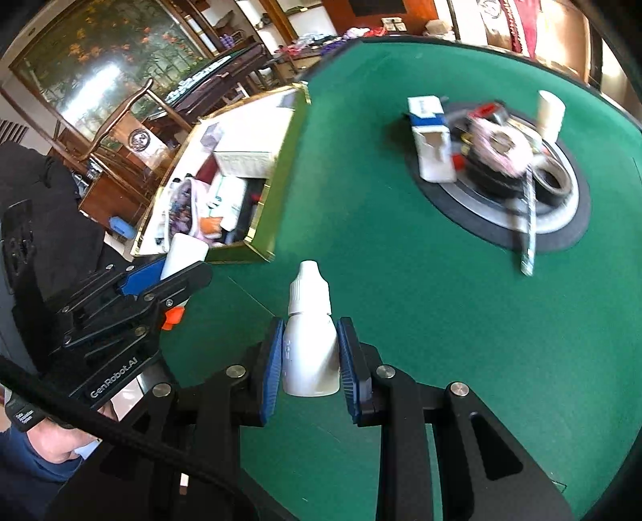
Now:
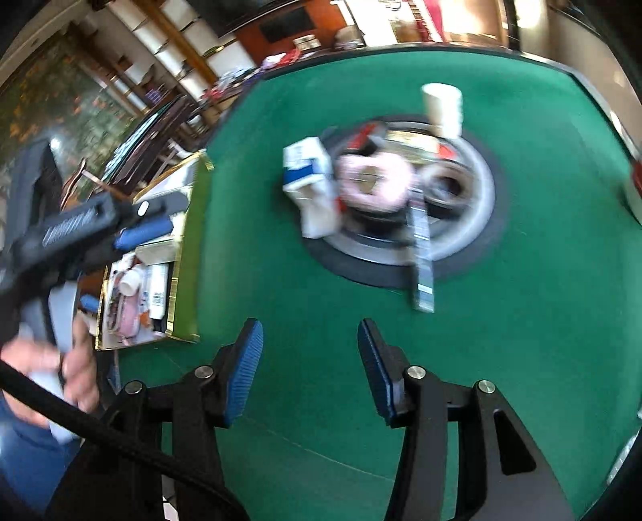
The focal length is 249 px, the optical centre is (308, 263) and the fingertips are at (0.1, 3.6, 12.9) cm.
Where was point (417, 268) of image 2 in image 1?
[528, 235]
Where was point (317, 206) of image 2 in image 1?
[438, 154]
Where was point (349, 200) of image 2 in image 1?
[483, 154]
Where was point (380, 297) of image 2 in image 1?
[490, 251]
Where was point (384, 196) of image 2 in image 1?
[513, 163]
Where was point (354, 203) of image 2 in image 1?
[488, 159]
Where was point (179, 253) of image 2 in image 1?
[273, 168]
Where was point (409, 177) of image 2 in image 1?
[531, 154]
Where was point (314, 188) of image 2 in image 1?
[442, 137]
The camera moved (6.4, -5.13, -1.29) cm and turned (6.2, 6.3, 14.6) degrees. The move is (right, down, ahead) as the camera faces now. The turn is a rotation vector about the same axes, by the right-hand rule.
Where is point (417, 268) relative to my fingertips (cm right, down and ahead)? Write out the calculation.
In image 1: (528, 235)
Lens distortion: too large to triangulate
Depth by eye ≈ 18.2 cm
Right of the camera ≈ 8.6 cm
Down from the camera ≈ 0.4 cm
Offset = (right, down, depth) - fingertips = (8.6, 0.4, 18.2) - (0.1, 3.6, 12.9) = (8.5, -3.2, 5.3) cm
If I closed now, would that point be between the fingertips? no
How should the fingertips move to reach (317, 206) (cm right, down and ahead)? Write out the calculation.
In image 1: (438, 154)
Lens distortion: too large to triangulate
Depth by eye ≈ 24.0 cm
Right of the camera = (x - centre x) * depth / focal length = (317 - 308) * 24.0 / 249 = 0.9 cm
Down from the camera = (y - centre y) * depth / focal length = (206 - 263) * 24.0 / 249 = -5.5 cm
Offset = (right, down, depth) - fingertips = (0.9, -5.5, 24.0) - (0.1, 3.6, 12.9) = (0.8, -9.1, 11.1) cm
If I closed now, would that point be between the fingertips? no
